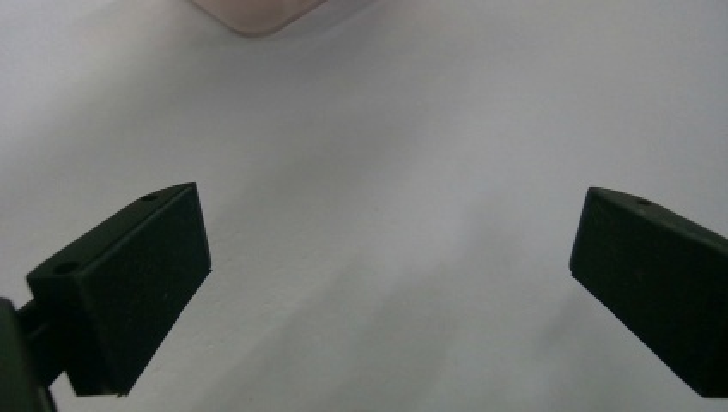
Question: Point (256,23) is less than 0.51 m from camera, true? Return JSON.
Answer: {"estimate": true}

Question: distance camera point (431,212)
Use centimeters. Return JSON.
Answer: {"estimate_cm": 15.0}

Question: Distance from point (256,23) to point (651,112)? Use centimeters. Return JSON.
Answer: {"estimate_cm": 21.6}

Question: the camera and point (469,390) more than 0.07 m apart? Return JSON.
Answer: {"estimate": true}

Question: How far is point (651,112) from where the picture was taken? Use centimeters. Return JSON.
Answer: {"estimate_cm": 16.9}

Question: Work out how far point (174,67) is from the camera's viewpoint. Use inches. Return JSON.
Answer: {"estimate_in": 8.3}

